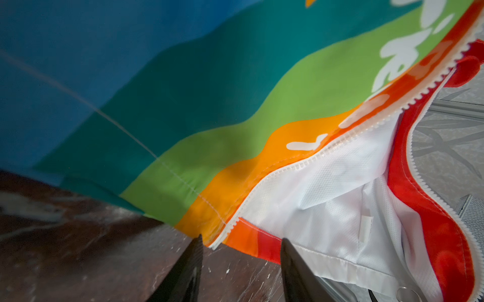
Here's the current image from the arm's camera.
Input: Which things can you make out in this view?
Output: I can see a colourful zippered pouch with a white lining, a dark brown glossy surface, two dark gripper tips and a grey patterned area in the background.
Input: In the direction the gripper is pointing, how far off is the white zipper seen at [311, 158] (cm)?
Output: Close to 5.4 cm.
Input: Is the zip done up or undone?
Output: undone
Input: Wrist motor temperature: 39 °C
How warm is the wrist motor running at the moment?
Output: The wrist motor is at 39 °C.
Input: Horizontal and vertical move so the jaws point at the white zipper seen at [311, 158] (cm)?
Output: Roughly 5.6 cm right and 2.3 cm up.
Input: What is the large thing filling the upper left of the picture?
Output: a striped, multicoloured zippered pouch
